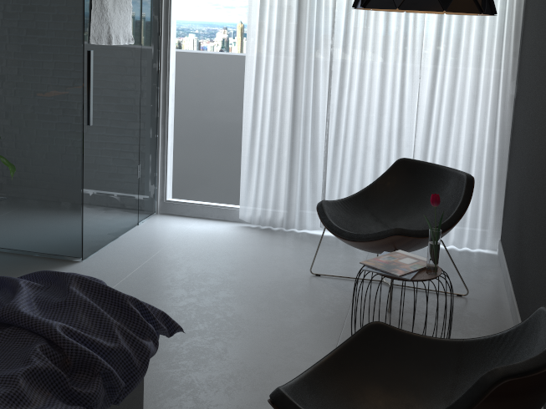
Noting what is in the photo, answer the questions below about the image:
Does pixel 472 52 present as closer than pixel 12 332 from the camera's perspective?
No

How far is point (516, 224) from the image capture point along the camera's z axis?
421cm

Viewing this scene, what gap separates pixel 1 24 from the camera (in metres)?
4.29

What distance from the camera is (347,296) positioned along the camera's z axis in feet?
13.7

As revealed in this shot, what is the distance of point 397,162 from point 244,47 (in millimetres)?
1472

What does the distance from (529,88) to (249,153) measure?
204 cm

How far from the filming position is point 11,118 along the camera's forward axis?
4413mm

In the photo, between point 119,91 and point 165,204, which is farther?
point 165,204

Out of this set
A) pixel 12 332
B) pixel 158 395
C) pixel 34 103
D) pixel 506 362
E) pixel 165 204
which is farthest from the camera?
pixel 165 204

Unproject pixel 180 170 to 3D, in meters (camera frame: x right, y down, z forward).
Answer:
(-0.70, -0.26, 5.60)

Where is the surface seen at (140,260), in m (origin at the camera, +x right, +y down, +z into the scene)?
(-0.82, 0.34, 4.60)

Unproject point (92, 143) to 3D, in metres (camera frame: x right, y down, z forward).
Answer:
(-1.09, -0.37, 4.46)

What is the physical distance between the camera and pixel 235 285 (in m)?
4.26

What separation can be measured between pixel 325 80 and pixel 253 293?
169 centimetres

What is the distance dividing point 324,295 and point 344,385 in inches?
66.1

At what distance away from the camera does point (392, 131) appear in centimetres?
504

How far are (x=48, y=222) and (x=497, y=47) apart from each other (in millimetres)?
3063

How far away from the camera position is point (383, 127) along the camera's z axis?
5.06 m

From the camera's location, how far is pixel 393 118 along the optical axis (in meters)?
5.02

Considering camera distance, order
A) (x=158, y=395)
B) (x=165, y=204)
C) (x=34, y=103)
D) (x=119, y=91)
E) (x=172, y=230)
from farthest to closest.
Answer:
(x=165, y=204) > (x=172, y=230) > (x=119, y=91) > (x=34, y=103) > (x=158, y=395)

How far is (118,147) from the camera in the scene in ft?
15.9

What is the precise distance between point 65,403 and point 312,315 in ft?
6.56

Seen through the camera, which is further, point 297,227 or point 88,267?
point 297,227
